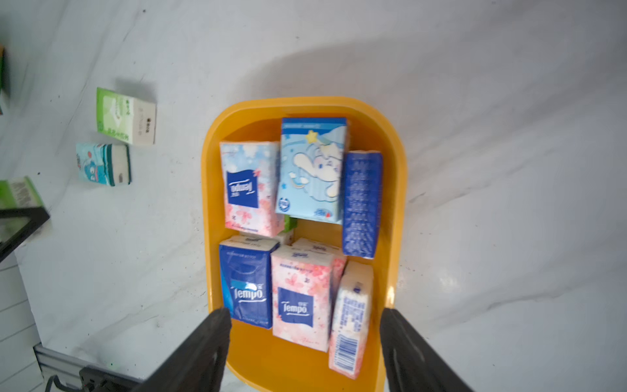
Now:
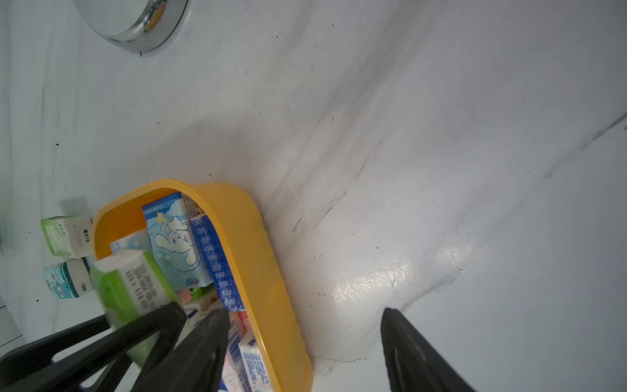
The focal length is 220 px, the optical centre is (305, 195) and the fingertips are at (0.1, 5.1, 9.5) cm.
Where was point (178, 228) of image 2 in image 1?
[333, 155]
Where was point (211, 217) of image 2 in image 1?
[395, 158]
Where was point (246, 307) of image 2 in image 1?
[377, 257]
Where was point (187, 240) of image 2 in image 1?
[337, 171]
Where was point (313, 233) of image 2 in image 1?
[431, 211]
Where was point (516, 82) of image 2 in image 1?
out of view
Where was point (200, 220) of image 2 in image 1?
[364, 156]
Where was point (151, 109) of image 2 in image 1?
[296, 18]
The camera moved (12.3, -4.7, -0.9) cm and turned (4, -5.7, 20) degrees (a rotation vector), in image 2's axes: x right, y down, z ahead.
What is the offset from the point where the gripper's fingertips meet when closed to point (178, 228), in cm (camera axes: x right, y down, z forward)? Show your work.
In image 1: (333, 155)
Lens distortion: small
With the camera's turn undone = (333, 155) rotated by (-4, 5.7, -20) degrees = (342, 159)
Parallax in x = 342 - 178 = 164 px
Pixels from centre = 342 - 305 = 37 px
Depth = (focal length · move right - pixels from centre · move ahead) / parallax = (220 · 12.3 - 37 · (-0.9)) / 164 = (2706 - (-33.3)) / 164 = 2739.3 / 164 = 16.7 cm
Right of the camera ≈ -9.6 cm
Down from the camera ≈ 2.3 cm
Offset = (right, down, depth) - fingertips = (-9.6, 2.3, 16.7) - (0.1, 5.1, 9.5) = (-9.7, -2.8, 7.2) cm
Between the fingers? no
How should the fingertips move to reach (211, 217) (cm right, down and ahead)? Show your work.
In image 1: (395, 158)
Lens distortion: small
With the camera's turn undone = (395, 158) rotated by (-4, 5.7, -20) degrees = (403, 139)
Parallax in x = 403 - 211 = 192 px
Pixels from centre = 403 - 305 = 98 px
Depth = (focal length · move right - pixels from centre · move ahead) / parallax = (220 · 12.3 - 98 · (-0.9)) / 192 = (2706 - (-88.2)) / 192 = 2794.2 / 192 = 14.6 cm
Right of the camera ≈ -6.3 cm
Down from the camera ≈ 1.3 cm
Offset = (right, down, depth) - fingertips = (-6.3, 1.3, 14.6) - (0.1, 5.1, 9.5) = (-6.4, -3.8, 5.1) cm
Between the fingers? no
